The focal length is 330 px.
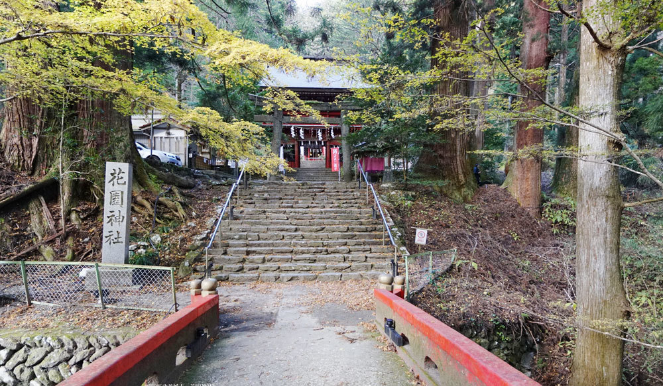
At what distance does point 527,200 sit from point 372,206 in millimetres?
4864

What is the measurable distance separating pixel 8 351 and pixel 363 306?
4.74 meters

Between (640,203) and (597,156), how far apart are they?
22.7 inches

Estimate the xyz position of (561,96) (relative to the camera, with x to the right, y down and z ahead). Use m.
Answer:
(10.65, -4.46, 15.38)

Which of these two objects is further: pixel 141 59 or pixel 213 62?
pixel 141 59

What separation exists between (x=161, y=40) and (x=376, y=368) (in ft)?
18.4

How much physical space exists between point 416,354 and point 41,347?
4.58m

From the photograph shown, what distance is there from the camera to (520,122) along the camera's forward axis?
944 cm

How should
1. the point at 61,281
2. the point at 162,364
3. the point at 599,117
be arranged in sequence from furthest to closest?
the point at 61,281, the point at 599,117, the point at 162,364

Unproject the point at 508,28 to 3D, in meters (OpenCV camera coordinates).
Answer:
(6.05, -5.63, 11.36)

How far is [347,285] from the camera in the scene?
263 inches

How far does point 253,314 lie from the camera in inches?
201

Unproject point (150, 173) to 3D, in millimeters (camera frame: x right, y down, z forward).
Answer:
(-5387, -591, 9859)

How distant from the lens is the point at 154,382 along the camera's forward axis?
2.75m

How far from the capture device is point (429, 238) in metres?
8.66

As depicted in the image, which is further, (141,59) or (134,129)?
(134,129)

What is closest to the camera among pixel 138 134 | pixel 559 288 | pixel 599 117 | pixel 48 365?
pixel 599 117

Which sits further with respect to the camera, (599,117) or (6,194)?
(6,194)

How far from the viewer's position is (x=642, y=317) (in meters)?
5.15

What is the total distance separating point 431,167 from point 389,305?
315 inches

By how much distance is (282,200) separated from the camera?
10.5m

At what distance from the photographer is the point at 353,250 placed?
7.96 m

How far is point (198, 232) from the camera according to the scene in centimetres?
834
